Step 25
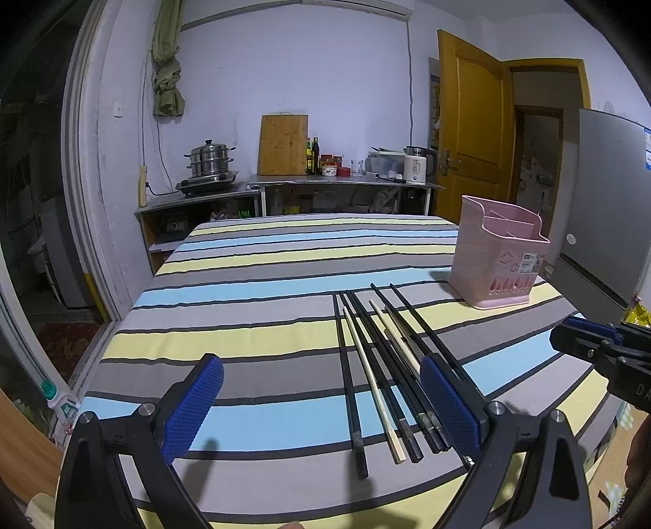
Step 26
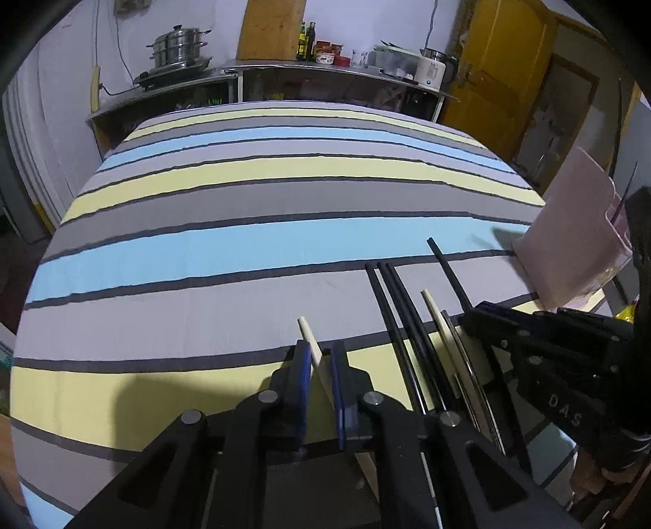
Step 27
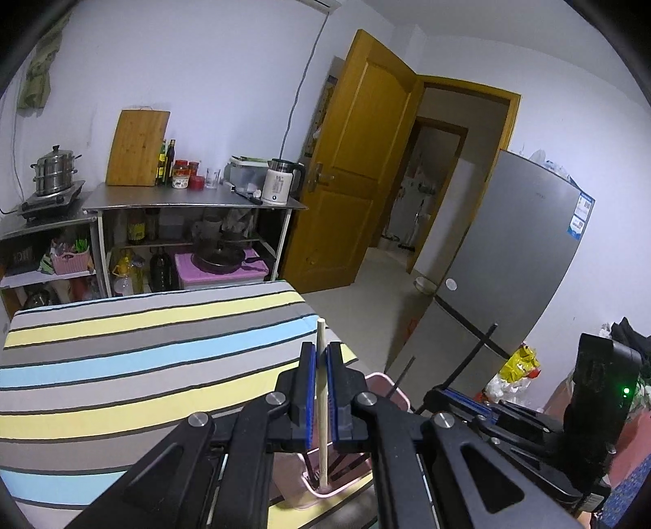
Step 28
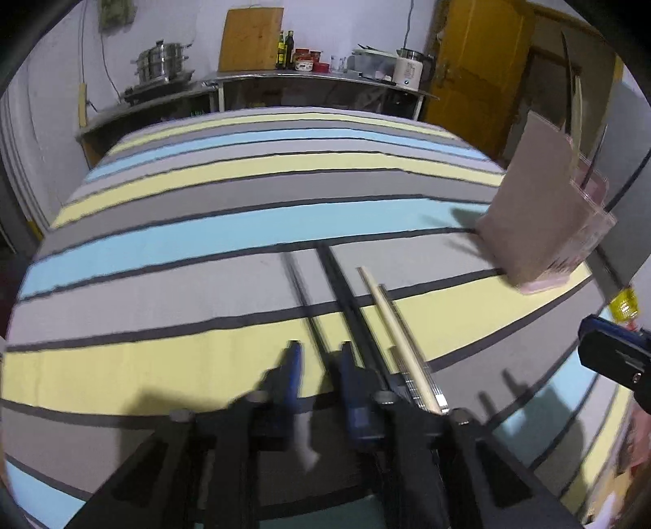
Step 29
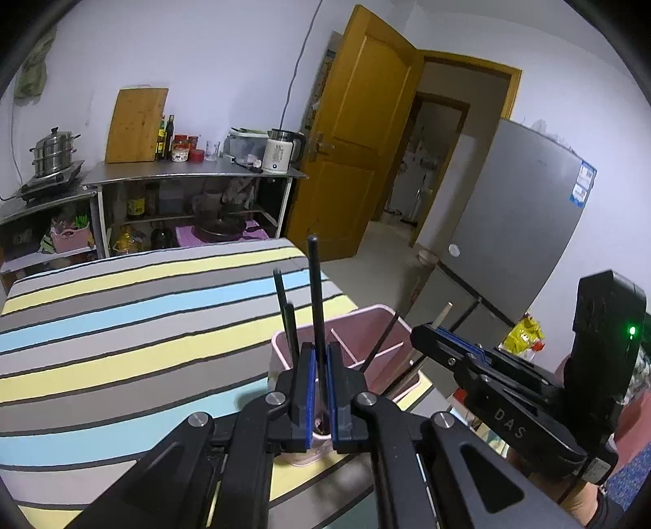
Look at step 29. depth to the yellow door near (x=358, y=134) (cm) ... 146.6
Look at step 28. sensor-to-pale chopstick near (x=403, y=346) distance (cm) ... 13.6
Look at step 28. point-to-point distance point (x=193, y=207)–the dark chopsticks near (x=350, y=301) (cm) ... 15.7
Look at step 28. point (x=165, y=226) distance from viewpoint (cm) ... 17.5
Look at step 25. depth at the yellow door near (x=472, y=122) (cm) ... 127.0
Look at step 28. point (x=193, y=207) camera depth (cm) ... 19.1
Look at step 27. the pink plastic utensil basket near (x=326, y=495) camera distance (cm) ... 17.3
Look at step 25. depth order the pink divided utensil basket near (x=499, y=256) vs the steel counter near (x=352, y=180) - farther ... steel counter
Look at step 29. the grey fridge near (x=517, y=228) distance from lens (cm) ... 77.7
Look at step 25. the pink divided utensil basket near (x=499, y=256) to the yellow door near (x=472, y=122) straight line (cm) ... 172.6
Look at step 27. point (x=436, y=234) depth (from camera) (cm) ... 280.4
